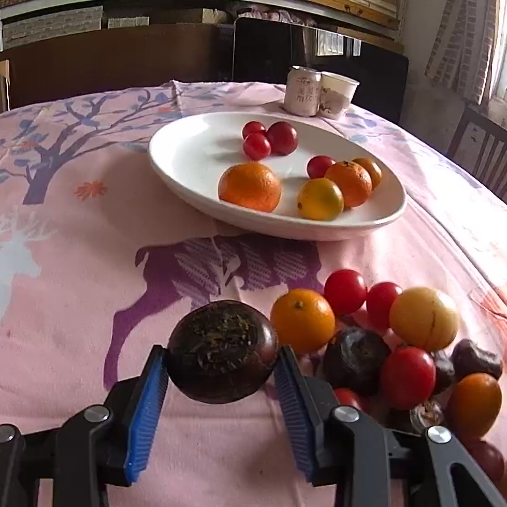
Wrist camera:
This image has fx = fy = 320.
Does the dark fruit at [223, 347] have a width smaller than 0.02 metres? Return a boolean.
false
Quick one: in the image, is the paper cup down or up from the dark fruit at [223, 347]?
up
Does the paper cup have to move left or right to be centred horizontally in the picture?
left
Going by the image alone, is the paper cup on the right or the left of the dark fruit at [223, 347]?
right
